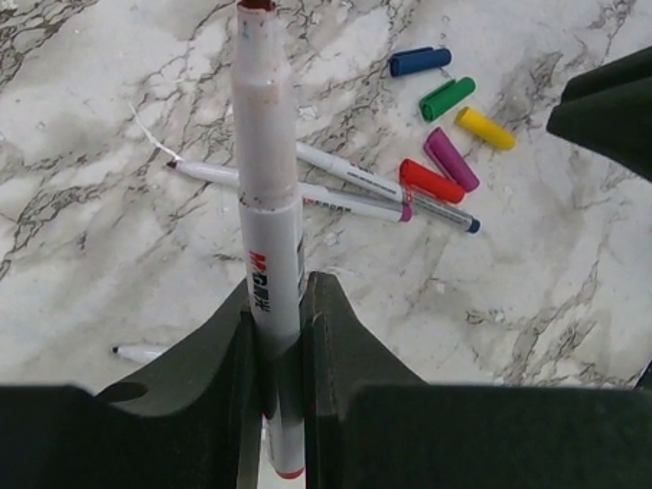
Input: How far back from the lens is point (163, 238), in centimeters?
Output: About 25.9 cm.
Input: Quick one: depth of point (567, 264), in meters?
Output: About 0.372 m.
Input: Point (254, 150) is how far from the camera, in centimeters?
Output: About 7.6 cm.
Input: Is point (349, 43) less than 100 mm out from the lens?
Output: No.
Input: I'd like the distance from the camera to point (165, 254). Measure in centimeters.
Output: About 25.8 cm.
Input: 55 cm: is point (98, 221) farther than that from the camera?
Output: No.
